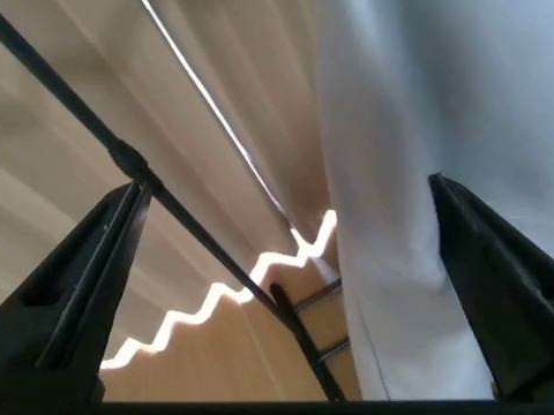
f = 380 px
Q1. Could you estimate how much farther pixel (251, 392) is from the camera than pixel (146, 38), in inches? Just the number.
A1. 18.3

Q2. Pixel (286, 182) and pixel (267, 281): which is further from the camera?
A2. pixel (267, 281)

Q3. What's the straight distance from pixel (267, 281) over to pixel (146, 38), in inches? Just the number.
A3. 30.9

